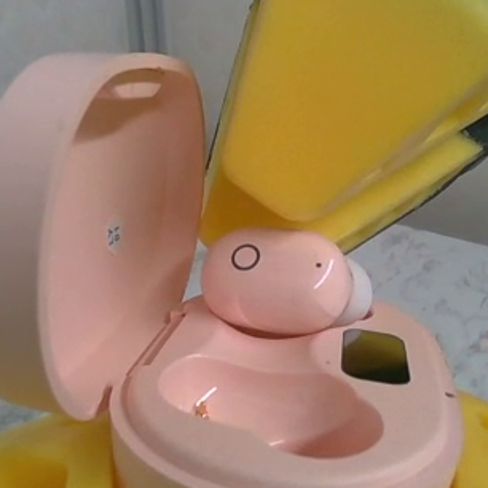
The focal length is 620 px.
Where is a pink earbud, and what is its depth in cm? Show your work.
Pixel: (270, 283)
Edges: (203, 278), (354, 288)
Span in pixels = √((354 - 203)² + (288 - 278)²) = 151 px
Real span ≈ 2.1 cm
Distance from the camera = focal length · real span / span in pixels = 620 · 2.1 / 151 = 8.6 cm
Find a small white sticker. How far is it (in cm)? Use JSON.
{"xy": [114, 236], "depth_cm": 8.1}
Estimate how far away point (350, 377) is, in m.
0.072
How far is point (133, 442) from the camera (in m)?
0.060
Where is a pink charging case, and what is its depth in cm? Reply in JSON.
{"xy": [286, 485], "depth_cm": 5.3}
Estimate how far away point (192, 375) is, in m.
0.073
